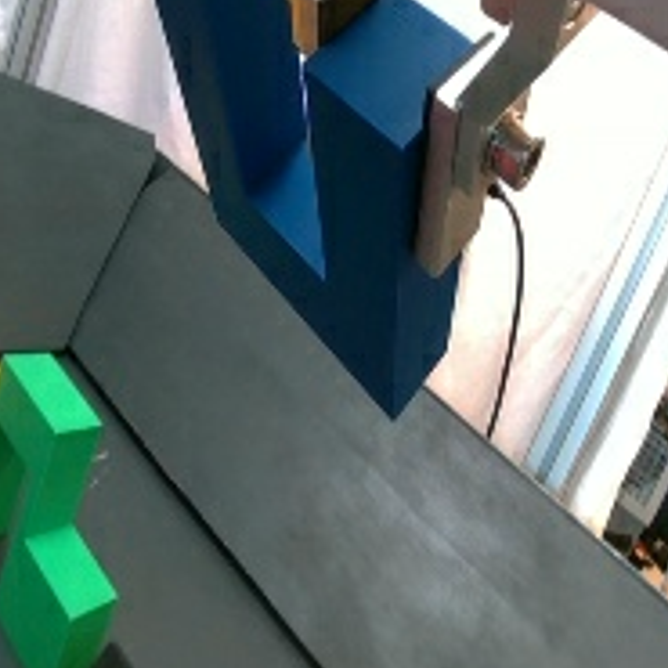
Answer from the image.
the point at x=178, y=463 to the point at x=417, y=590 dist (millimeters) ... 220
the point at x=218, y=250 to the point at x=243, y=572 dist (millimeters) ... 265
the point at x=207, y=95 to the point at x=536, y=460 dist (millimeters) ... 451
the point at x=243, y=572 depth from viewpoint (millimeters) ... 463
depth reading for the point at x=218, y=250 (millimeters) ... 615
